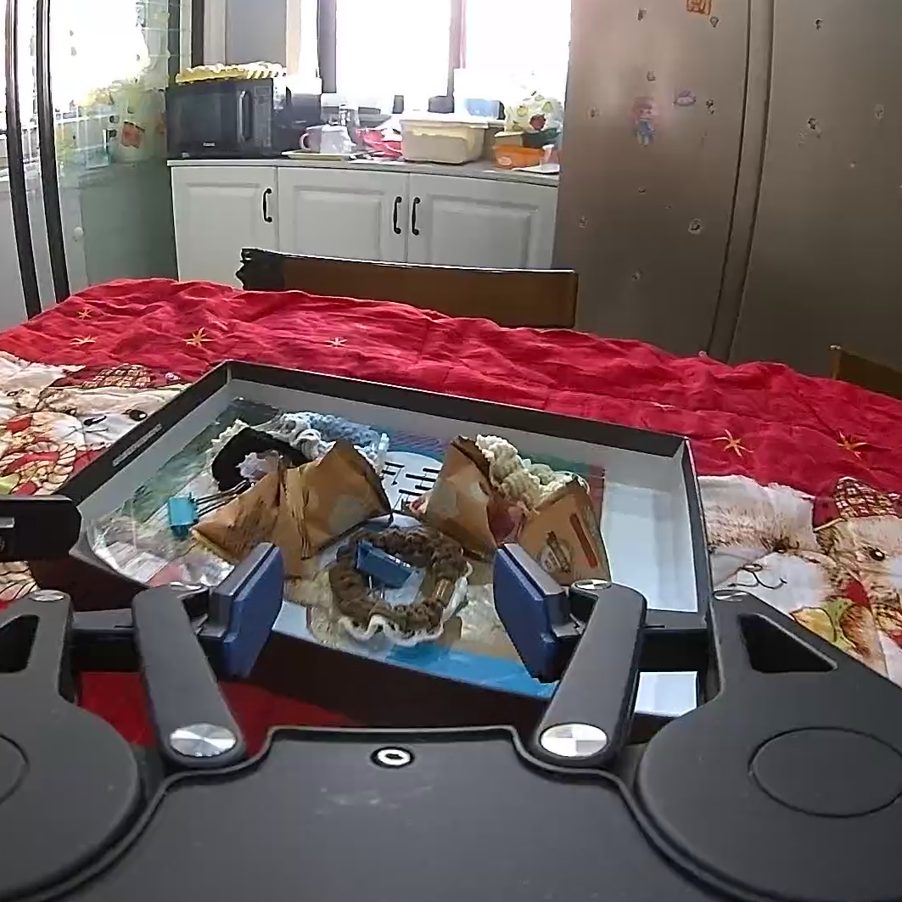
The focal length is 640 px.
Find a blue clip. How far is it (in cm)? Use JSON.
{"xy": [383, 567], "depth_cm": 28.4}
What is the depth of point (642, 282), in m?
1.30
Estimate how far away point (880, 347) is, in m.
1.12
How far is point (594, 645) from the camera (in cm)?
7.6
